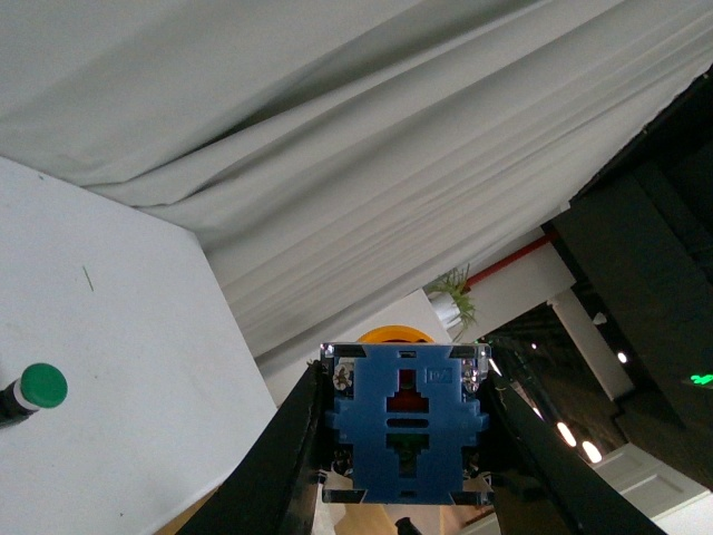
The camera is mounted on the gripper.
Prompt: From where the camera stands, is the spot at x=119, y=182 or the spot at x=260, y=195 closer?
Response: the spot at x=119, y=182

Prompt: I'd like the distance from the camera to the spot at x=657, y=62. Give it in cm.
Response: 123cm

Prompt: Camera-wise, the spot at x=126, y=152 or the spot at x=482, y=379, which is closer?
Response: the spot at x=482, y=379

Prompt: Can you tell if the spot at x=559, y=456 is more than 9.6cm away from the camera? Answer yes or no.
Response: no

Prompt: Estimate how far from the lens the spot at x=48, y=266 is. Give it in cm.
Response: 52cm

